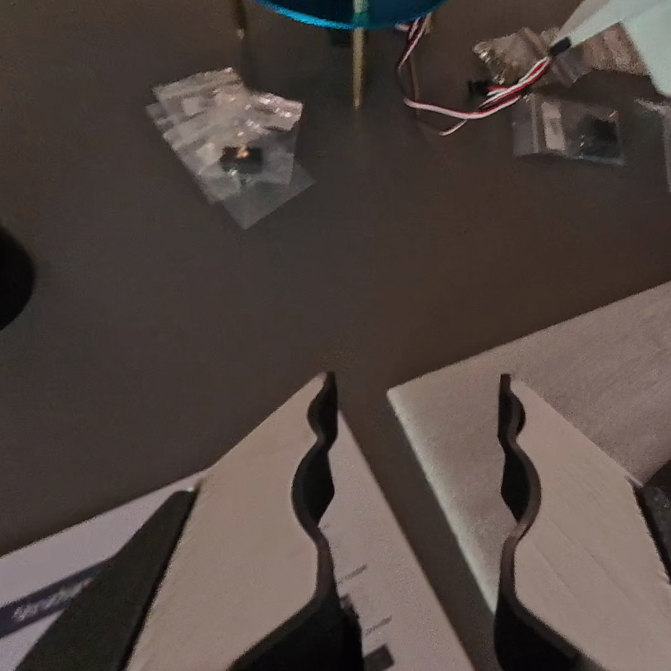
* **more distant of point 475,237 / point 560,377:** Point 475,237
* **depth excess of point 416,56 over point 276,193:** 49 mm
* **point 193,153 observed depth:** 264 mm
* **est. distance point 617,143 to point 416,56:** 121 mm
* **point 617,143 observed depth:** 276 mm
